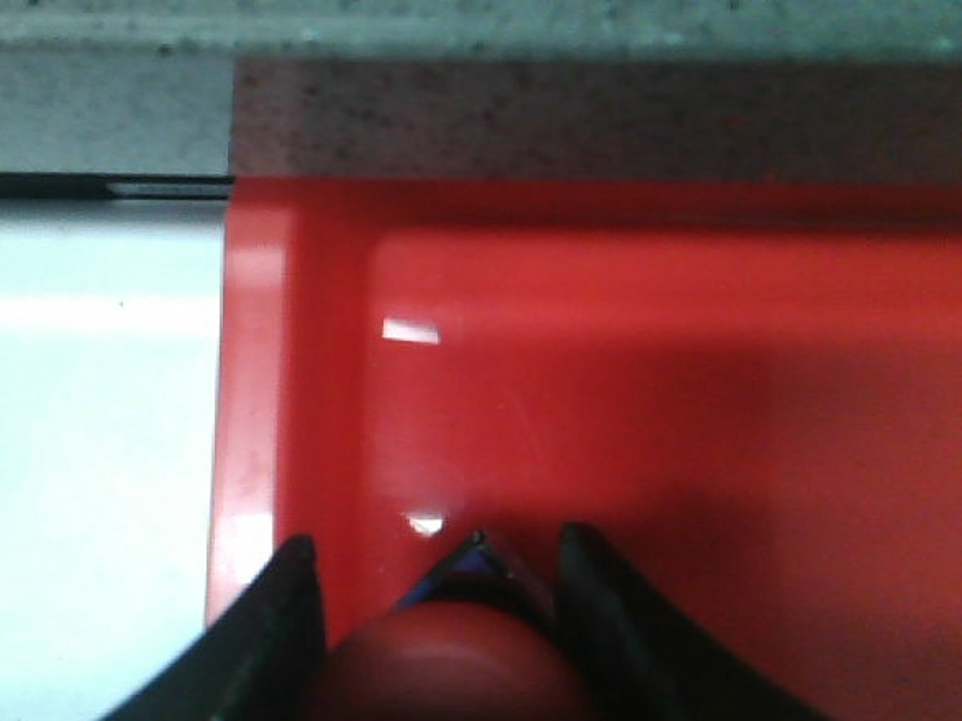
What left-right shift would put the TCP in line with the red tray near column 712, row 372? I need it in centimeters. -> Probably 5.7 cm to the right.
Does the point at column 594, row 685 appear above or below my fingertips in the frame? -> In the frame, the point at column 594, row 685 is below the fingertips.
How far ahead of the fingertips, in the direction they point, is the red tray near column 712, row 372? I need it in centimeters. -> About 6.6 cm, forward only.
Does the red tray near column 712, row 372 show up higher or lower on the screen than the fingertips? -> In the photo, the red tray near column 712, row 372 appears higher than the fingertips.
